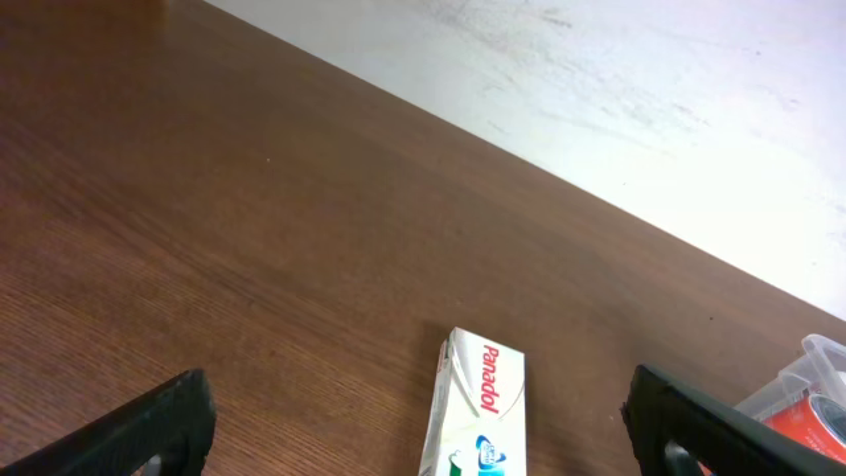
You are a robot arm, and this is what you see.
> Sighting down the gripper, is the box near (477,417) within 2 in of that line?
no
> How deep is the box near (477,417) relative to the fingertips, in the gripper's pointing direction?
about 0.098 m
